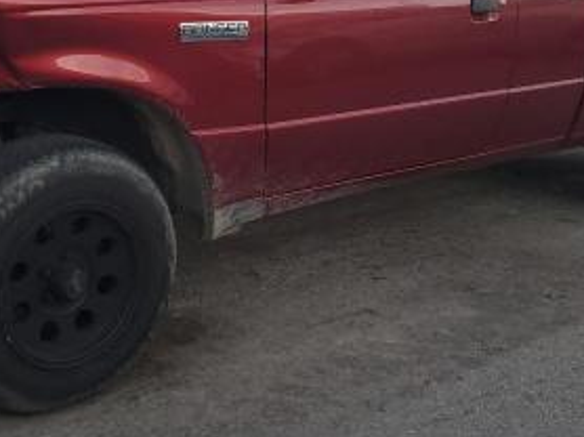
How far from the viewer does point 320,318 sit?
3879mm

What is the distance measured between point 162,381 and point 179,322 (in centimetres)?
48

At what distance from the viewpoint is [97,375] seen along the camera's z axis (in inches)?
122

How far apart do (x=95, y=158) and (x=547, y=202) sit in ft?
10.9

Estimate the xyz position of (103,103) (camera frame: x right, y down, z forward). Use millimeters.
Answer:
(-580, -353, 3175)

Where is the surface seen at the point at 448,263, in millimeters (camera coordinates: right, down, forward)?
(665, 190, 4571)

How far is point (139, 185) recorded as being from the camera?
3027mm

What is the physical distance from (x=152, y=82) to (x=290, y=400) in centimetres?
105

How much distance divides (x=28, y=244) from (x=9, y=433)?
54 centimetres

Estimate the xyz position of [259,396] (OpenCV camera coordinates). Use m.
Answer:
(-0.10, 0.54, 3.24)

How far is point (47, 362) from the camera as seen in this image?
2955 millimetres

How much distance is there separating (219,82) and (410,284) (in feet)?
4.78

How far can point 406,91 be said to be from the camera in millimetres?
3852

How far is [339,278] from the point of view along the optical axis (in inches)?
169

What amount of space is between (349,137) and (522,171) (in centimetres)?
285

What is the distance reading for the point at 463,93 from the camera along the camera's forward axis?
13.5ft

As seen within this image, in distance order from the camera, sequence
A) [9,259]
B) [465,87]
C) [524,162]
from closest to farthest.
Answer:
[9,259] < [465,87] < [524,162]

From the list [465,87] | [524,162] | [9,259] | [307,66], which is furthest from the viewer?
[524,162]

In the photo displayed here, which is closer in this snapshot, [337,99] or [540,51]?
[337,99]

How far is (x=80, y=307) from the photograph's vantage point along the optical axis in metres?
3.02

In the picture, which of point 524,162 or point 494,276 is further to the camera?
point 524,162

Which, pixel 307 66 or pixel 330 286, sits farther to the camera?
pixel 330 286

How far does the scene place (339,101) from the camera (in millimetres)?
3604
